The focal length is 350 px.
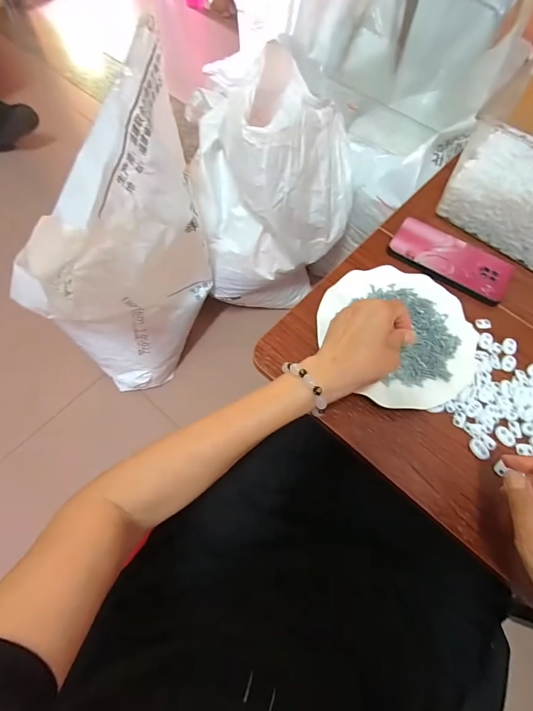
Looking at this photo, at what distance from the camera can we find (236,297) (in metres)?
0.910

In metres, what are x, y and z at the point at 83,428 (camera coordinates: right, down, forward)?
(-0.639, 0.255, 1.225)

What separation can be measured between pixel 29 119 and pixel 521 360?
154.0 centimetres

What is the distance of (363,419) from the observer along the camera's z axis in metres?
0.392

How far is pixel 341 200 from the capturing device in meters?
0.770

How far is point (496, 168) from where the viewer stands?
49.1 centimetres

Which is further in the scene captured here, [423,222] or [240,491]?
[423,222]

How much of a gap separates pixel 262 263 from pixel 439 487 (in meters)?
0.593

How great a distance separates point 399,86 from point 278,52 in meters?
0.447

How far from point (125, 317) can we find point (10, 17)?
1.986 m

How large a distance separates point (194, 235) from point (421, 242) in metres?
0.450

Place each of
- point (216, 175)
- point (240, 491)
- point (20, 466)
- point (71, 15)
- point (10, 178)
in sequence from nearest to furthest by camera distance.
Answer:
point (240, 491) → point (216, 175) → point (20, 466) → point (10, 178) → point (71, 15)

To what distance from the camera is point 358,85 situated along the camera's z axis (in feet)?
3.012

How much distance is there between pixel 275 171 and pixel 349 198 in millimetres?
221

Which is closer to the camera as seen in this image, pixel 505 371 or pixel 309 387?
pixel 309 387

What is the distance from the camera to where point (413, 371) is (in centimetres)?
40.8

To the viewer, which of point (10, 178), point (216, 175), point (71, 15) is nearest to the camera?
point (216, 175)

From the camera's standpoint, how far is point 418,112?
938 mm

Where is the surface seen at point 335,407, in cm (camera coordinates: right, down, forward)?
(7.7, 5.9, 39.4)

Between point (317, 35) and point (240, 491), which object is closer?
point (240, 491)

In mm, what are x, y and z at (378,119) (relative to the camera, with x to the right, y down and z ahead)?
(265, -561, 834)

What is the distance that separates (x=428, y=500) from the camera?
36.1cm

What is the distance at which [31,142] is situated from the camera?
1.283 meters
